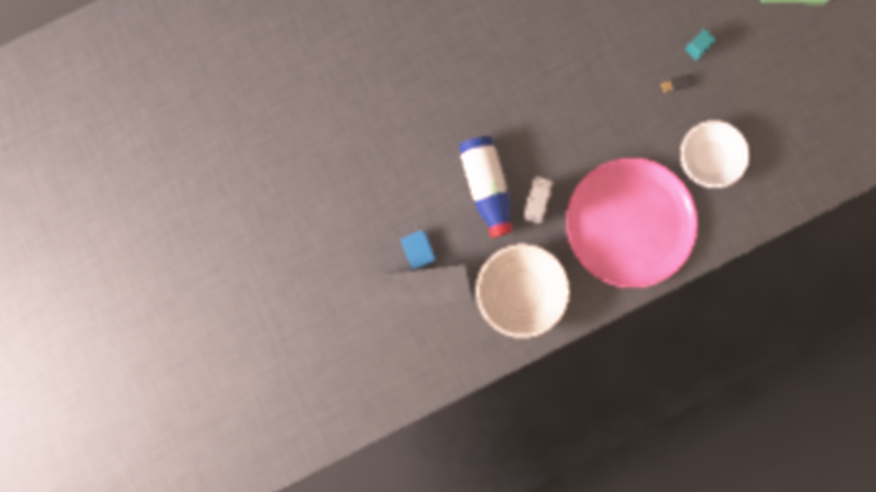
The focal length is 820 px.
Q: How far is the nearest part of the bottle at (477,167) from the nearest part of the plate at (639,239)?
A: About 7 cm
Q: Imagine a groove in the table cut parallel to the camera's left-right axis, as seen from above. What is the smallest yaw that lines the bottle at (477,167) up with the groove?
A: About 74°
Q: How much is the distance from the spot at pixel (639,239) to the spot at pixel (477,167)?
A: About 24 cm
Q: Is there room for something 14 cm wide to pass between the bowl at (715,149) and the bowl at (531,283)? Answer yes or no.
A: Yes
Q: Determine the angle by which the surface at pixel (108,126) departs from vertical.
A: About 90°
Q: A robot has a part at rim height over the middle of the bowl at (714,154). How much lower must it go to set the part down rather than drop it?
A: About 3 cm
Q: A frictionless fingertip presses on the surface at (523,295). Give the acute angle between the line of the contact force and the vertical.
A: About 1°
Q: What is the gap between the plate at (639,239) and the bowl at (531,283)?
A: About 3 cm
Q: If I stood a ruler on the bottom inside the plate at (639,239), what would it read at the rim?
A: About 1 cm
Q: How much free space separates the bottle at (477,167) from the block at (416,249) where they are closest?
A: About 8 cm
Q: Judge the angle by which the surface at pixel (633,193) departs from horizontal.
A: About 0°
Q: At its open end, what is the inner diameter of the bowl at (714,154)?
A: About 9 cm
